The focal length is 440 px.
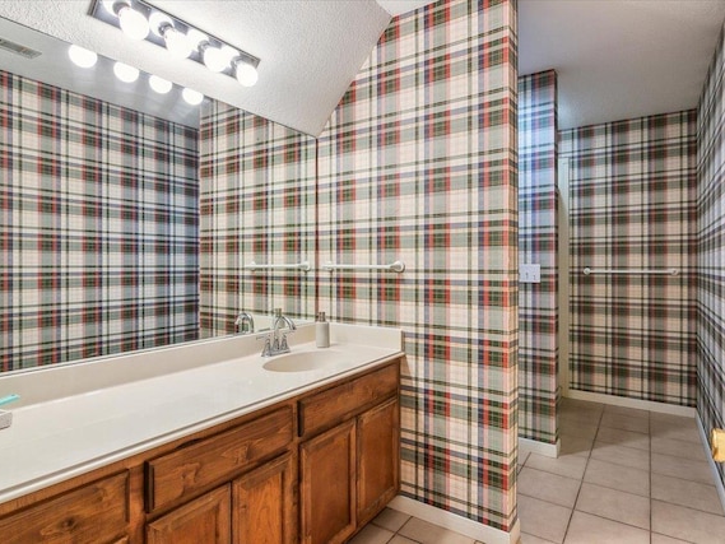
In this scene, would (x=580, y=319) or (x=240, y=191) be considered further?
(x=580, y=319)

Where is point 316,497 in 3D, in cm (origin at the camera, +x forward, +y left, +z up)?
(159, 16, -81)

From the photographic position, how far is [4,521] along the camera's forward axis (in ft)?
2.76

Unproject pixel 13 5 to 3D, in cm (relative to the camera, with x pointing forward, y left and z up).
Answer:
(138, 106, 81)

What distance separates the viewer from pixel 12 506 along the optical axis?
85cm

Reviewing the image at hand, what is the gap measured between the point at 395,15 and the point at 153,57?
1.12m

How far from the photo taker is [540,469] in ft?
8.12

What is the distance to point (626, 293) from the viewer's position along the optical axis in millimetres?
3571

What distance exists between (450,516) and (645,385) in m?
2.45

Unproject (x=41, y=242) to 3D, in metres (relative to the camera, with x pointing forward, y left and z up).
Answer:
(1.37, 0.98, 0.09)

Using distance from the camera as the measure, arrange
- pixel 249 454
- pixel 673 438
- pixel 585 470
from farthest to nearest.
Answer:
pixel 673 438 → pixel 585 470 → pixel 249 454

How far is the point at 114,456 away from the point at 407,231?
1.45m

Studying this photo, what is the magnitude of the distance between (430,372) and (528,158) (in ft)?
5.10

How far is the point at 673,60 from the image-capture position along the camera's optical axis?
2535 mm

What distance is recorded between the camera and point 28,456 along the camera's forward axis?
38.1 inches

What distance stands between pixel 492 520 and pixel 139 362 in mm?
1546

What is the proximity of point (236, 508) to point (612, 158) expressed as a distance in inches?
148

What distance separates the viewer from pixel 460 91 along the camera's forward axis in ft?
6.30

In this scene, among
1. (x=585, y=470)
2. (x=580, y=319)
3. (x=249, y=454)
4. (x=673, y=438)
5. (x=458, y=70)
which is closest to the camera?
(x=249, y=454)

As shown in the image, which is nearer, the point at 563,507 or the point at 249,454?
the point at 249,454

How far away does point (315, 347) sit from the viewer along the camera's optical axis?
2.20 metres

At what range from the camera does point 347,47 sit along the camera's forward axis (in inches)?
83.7
